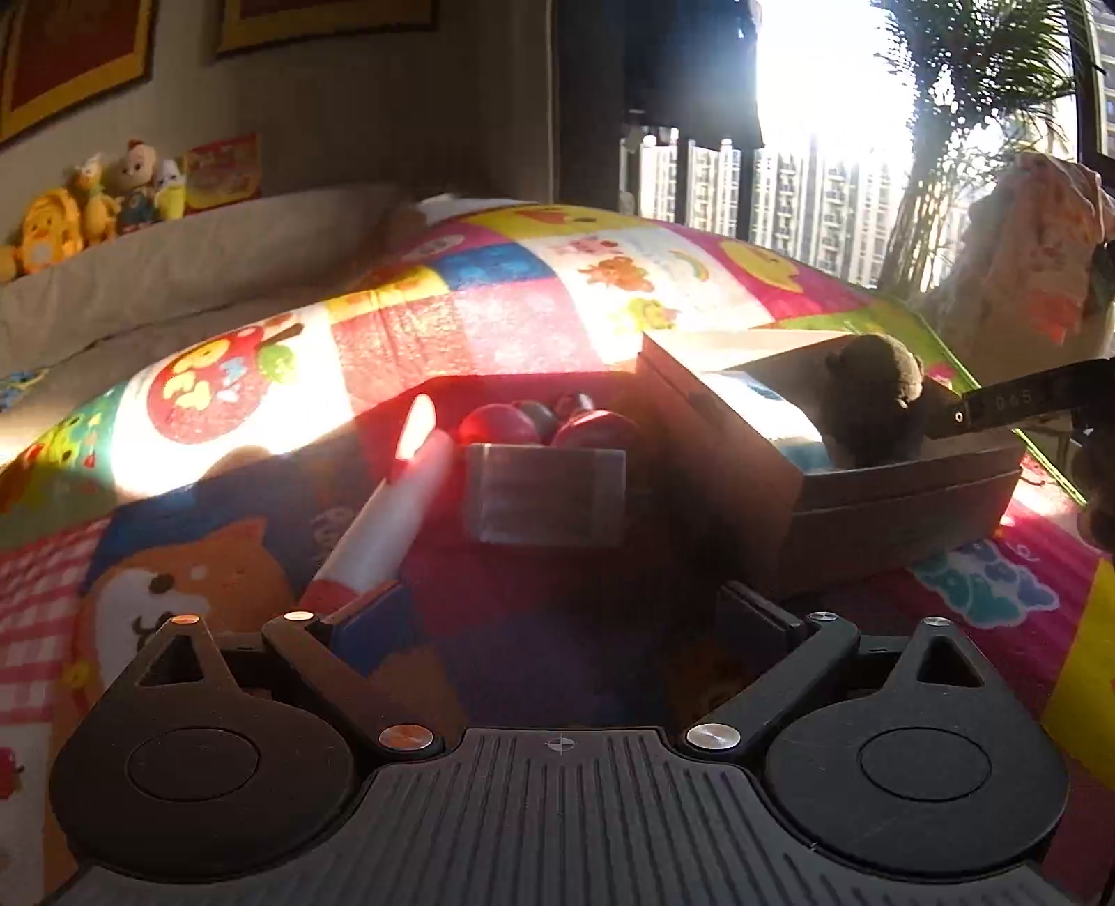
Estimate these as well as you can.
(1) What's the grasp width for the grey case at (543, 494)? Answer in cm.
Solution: Maybe 4.8 cm.
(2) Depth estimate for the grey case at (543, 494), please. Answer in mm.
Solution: Approximately 247 mm.
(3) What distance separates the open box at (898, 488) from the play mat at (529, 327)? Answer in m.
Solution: roughly 0.295 m
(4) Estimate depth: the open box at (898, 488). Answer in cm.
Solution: About 19.9 cm.
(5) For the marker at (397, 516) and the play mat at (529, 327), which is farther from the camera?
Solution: That's the play mat.
